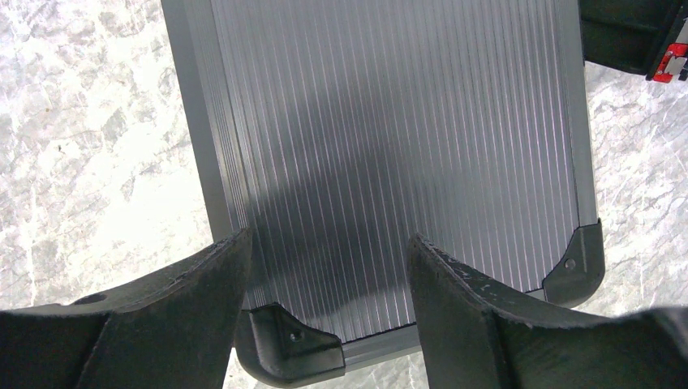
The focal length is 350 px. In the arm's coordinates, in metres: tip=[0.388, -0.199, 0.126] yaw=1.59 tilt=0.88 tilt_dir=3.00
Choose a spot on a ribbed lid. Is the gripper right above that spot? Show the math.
Ribbed lid: pixel (389, 121)
Going straight down, the gripper lands at: (324, 233)
Offset right in the picture ≈ 0.030 m
Offset up in the picture ≈ 0.052 m
Picture right, in the arm's axes = (cos(yaw), sin(yaw)) = (cos(1.59), sin(1.59)) = (-0.019, 1.000)
Picture up, in the arm's axes = (-sin(yaw), cos(yaw)) = (-1.000, -0.019)
Move = offset right × picture right + offset up × picture up = 0.030 × (-0.019, 1.000) + 0.052 × (-1.000, -0.019) = (-0.053, 0.029) m
New position = tip + move = (0.388, -0.199) + (-0.053, 0.029) = (0.335, -0.170) m
Length of the move = √((-0.053)² + 0.029²) = 0.060 m
Lined up (within 0.02 m)? 0.060 ≥ 0.02, so no
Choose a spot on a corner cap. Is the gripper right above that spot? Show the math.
Corner cap: pixel (292, 341)
Going straight down, the gripper lands at: (324, 233)
Offset right in the picture ≈ -0.014 m
Offset up in the picture ≈ -0.052 m
Picture right, in the arm's axes = (cos(yaw), sin(yaw)) = (cos(1.59), sin(1.59)) = (-0.019, 1.000)
Picture up, in the arm's axes = (-sin(yaw), cos(yaw)) = (-1.000, -0.019)
Move = offset right × picture right + offset up × picture up = -0.014 × (-0.019, 1.000) + (-0.052) × (-1.000, -0.019) = (0.052, -0.013) m
New position = tip + move = (0.388, -0.199) + (0.052, -0.013) = (0.440, -0.212) m
Length of the move = √(0.052² + (-0.013)²) = 0.054 m
Lined up (within 0.02 m)? 0.054 ≥ 0.02, so no
